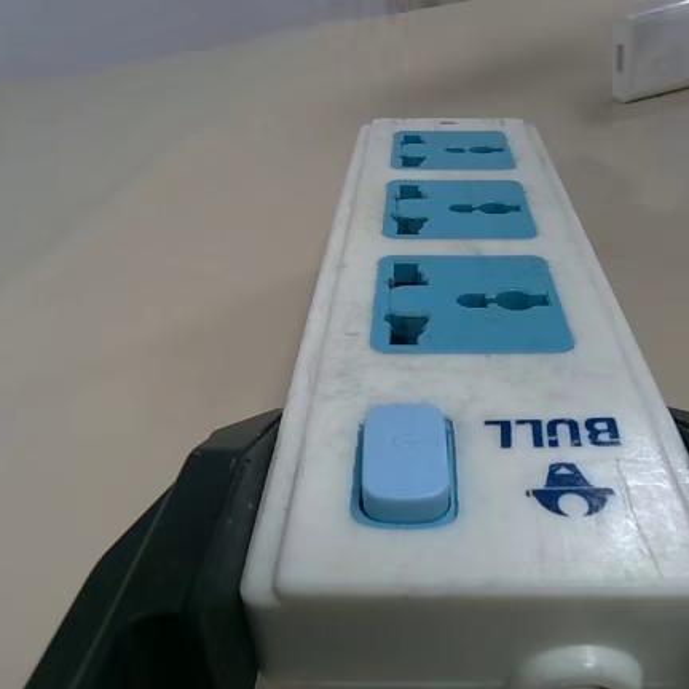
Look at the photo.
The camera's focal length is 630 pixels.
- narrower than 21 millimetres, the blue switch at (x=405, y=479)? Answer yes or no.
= Yes.
